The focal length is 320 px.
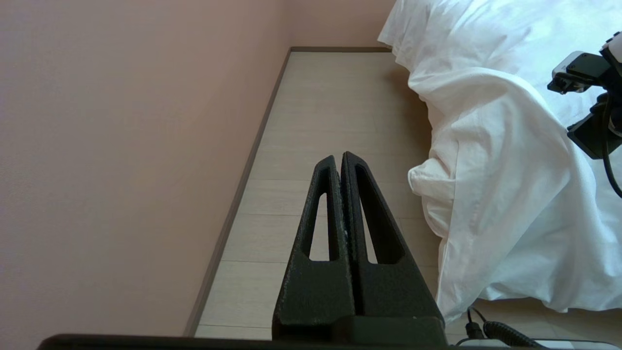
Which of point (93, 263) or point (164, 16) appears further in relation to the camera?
point (164, 16)

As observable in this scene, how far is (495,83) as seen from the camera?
0.57 m

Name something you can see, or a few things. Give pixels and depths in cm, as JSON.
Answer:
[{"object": "floor", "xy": [388, 143], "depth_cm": 145.0}]

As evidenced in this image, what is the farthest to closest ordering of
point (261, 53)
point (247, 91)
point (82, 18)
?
point (261, 53)
point (247, 91)
point (82, 18)

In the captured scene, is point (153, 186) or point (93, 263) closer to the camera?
point (93, 263)

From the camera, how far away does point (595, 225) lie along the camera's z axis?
0.51 metres

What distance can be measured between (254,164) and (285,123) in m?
0.38

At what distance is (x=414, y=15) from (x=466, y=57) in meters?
0.66

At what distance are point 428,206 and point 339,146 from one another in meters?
0.83

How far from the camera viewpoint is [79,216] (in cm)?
40.4

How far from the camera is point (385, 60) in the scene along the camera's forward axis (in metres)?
2.44

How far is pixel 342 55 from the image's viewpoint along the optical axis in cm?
256.3

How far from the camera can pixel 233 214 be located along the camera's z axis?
105.1 cm

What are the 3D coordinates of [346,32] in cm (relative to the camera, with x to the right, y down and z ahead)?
(28.7, -119.9, 258.9)

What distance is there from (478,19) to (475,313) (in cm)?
75.9

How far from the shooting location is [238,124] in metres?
1.14

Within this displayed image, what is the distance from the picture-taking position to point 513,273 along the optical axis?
595 millimetres

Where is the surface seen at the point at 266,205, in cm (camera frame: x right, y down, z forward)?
(-16.0, 9.4, 112.0)
